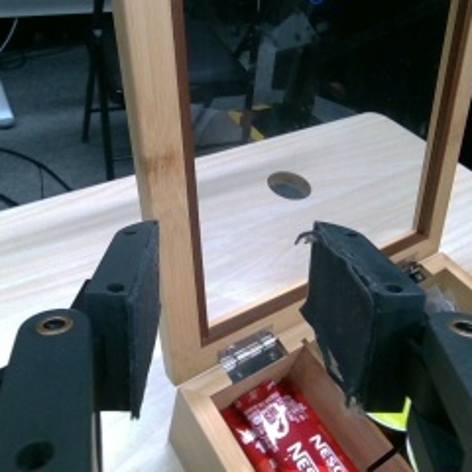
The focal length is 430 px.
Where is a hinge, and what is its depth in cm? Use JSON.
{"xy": [256, 351], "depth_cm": 24.2}
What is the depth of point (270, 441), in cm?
22.9
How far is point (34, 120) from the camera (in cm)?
161.6
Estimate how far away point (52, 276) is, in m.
0.353
